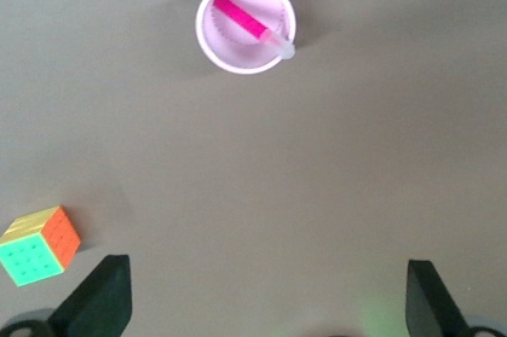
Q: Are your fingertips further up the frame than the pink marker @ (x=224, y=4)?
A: no
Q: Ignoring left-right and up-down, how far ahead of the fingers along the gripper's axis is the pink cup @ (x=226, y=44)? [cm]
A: 35.3
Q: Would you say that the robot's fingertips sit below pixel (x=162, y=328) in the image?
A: no
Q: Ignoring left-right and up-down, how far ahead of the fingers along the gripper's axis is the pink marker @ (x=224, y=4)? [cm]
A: 33.5
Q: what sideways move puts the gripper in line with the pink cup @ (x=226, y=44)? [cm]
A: left by 6.8
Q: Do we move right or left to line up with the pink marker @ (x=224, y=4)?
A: left
